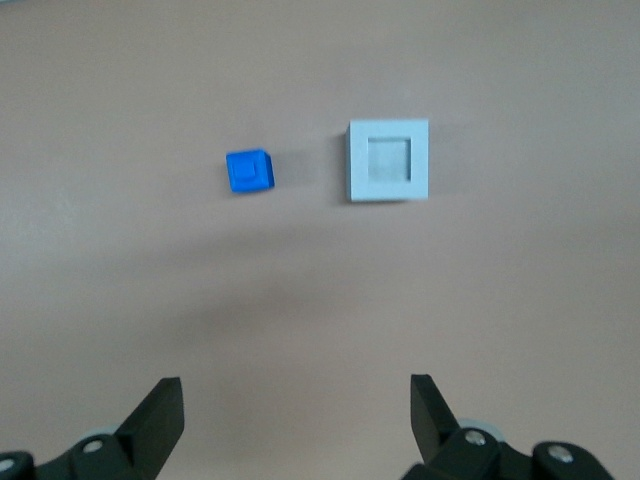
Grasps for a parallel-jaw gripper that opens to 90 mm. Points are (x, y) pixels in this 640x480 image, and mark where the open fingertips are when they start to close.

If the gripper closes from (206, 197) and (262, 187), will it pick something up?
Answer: No

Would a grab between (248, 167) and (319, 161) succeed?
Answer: No

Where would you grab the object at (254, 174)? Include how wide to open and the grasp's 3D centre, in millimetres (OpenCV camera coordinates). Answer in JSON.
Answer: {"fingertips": [[224, 175], [278, 169]], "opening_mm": 68, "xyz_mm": [-91, -85, 481]}

